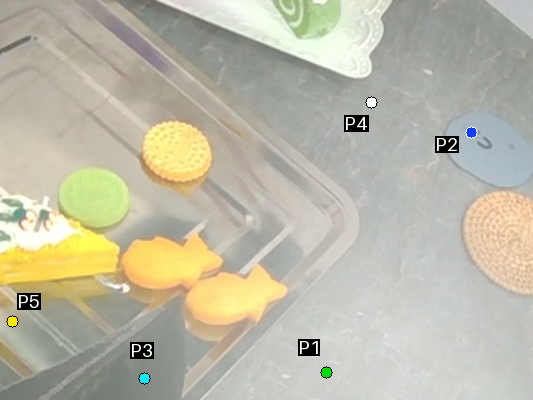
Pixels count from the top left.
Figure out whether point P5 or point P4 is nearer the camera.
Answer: point P5
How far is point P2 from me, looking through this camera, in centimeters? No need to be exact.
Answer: 62
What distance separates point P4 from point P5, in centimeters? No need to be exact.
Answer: 33
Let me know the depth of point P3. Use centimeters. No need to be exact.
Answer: 13
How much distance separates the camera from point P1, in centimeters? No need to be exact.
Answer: 47
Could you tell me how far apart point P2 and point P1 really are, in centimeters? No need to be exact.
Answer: 28
